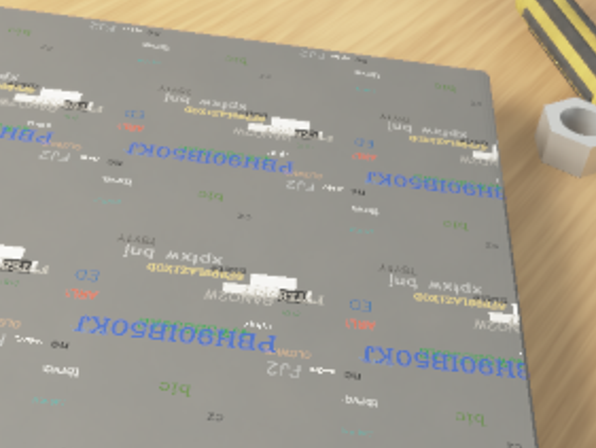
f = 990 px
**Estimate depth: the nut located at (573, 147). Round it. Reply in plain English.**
Along the camera's viewing axis, the nut located at (573, 147) is 25 centimetres out.

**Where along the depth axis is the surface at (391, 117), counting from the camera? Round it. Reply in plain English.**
From the lens, the surface at (391, 117) is about 24 centimetres away.

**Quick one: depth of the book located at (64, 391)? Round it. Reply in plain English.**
The book located at (64, 391) has a depth from the camera of 17 centimetres.

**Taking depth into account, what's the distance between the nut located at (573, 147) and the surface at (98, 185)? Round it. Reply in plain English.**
The distance of the nut located at (573, 147) from the surface at (98, 185) is about 12 centimetres.

